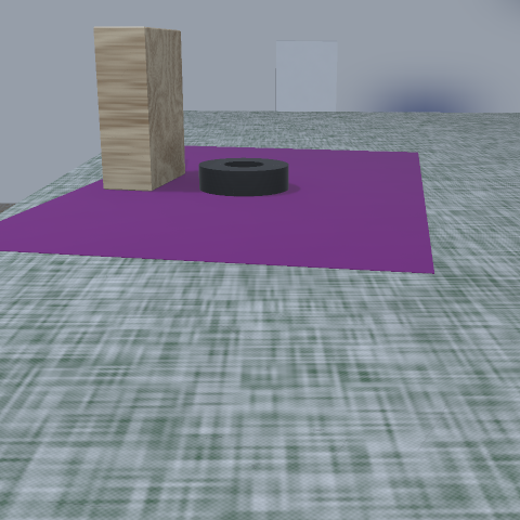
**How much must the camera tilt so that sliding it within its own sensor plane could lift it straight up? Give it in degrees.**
16 degrees

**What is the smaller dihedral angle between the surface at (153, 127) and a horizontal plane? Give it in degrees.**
90 degrees

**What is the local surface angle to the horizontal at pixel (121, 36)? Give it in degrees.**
90 degrees

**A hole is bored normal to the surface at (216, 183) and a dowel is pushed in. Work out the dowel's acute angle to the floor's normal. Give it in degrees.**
90 degrees

